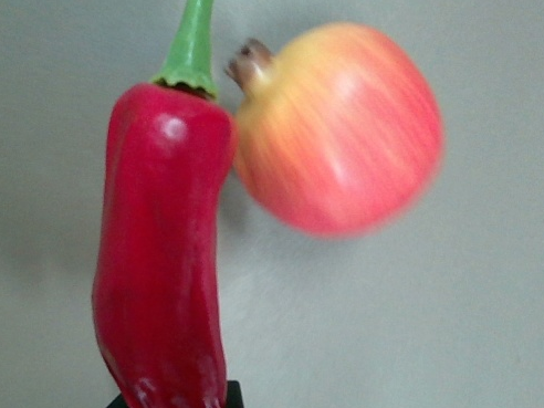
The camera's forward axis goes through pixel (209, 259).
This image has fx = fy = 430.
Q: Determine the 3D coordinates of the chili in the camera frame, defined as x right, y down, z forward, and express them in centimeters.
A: (-1.1, 0.7, 10.3)
